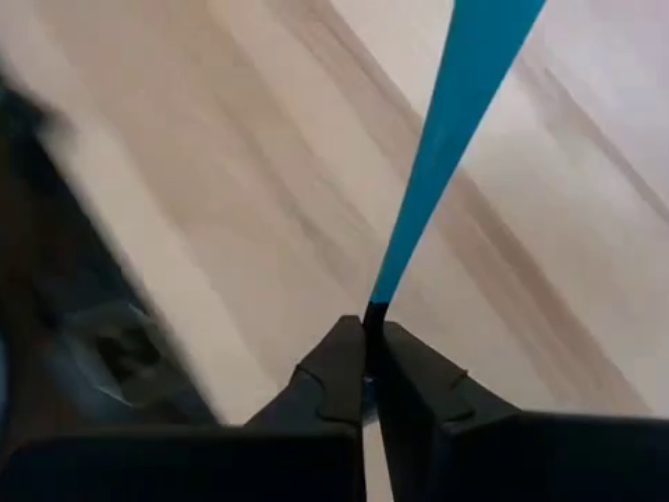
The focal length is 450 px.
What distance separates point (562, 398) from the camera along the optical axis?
185 millimetres

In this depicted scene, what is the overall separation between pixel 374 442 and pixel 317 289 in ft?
0.26

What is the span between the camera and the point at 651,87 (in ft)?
0.53

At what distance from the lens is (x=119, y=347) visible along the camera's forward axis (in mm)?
234

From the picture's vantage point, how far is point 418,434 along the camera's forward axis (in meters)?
0.06

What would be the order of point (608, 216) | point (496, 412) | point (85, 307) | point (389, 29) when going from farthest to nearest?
point (85, 307) → point (389, 29) → point (608, 216) → point (496, 412)

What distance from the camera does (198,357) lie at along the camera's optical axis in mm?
253

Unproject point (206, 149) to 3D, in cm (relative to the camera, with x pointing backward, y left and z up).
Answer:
(-23.5, 6.7, 5.3)

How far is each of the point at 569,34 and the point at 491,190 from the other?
0.207ft

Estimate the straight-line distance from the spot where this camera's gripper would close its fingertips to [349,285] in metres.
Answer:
0.10

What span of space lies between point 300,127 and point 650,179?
0.14m

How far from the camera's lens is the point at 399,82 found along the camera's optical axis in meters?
0.20

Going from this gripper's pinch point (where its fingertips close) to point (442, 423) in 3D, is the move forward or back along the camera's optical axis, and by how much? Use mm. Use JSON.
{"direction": "back", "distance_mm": 51}

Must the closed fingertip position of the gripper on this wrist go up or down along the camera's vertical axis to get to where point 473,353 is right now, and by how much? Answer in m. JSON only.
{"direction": "down", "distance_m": 0.025}

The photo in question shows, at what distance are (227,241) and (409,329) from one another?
103 millimetres

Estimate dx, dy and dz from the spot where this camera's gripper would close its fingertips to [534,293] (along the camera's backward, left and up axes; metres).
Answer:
(-0.076, -0.073, 0.002)

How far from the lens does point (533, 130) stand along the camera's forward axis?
178 millimetres

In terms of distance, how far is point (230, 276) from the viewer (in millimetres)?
239

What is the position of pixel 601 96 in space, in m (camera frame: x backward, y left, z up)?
(-0.168, -0.099, 0.057)

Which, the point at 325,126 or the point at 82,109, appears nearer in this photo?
the point at 325,126

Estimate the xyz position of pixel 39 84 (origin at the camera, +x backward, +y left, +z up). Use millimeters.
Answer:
(-275, 184, 104)

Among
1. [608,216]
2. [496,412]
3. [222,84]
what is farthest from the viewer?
[222,84]

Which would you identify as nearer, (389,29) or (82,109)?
(389,29)

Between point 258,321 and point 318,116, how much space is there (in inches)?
4.23

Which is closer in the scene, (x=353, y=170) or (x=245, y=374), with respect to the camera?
(x=353, y=170)

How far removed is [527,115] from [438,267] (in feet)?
0.23

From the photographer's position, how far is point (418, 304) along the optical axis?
0.666 ft
